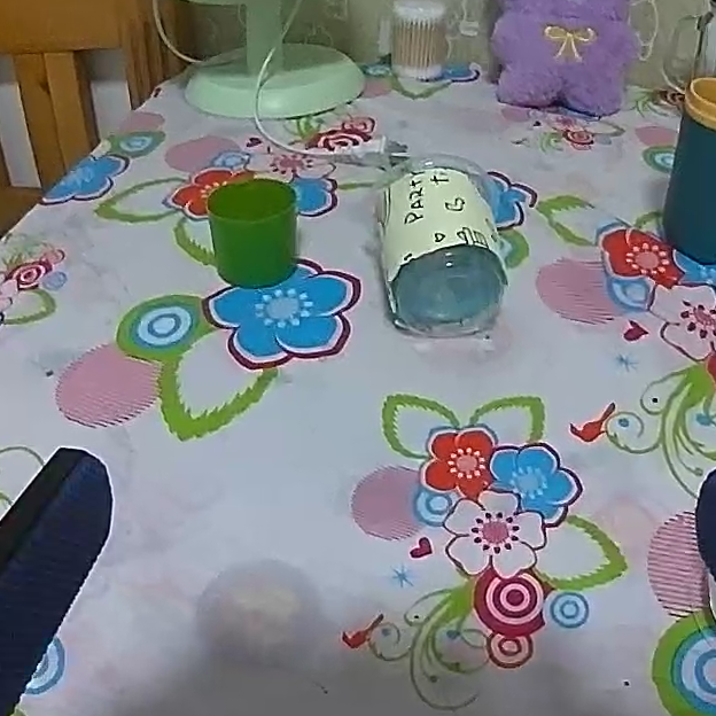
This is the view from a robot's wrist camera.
If the small green cup at x=251, y=232 were moved slightly rightward in the frame, would it get farther from the pale label at x=437, y=236 in the image?
A: yes
B: no
=> B: no
To make 'the small green cup at x=251, y=232 is ___ the camera than the purple plush toy at x=565, y=6' false, which would you put in the blank, farther from or closer to?
A: closer to
B: farther from
=> B: farther from
In pixel coordinates, is x of the purple plush toy at x=565, y=6 minus x of the pale label at x=437, y=236 positive or negative?
A: positive
B: negative
=> A: positive
A vertical line sweeps across the photo from left to right. Which does it reach last, the small green cup at x=251, y=232 or the purple plush toy at x=565, y=6?
A: the small green cup
B: the purple plush toy
=> B: the purple plush toy
After a quarter turn clockwise of the image, which of the small green cup at x=251, y=232 or the purple plush toy at x=565, y=6 lies closer to the left edge?
A: the small green cup
B: the purple plush toy
=> A: the small green cup
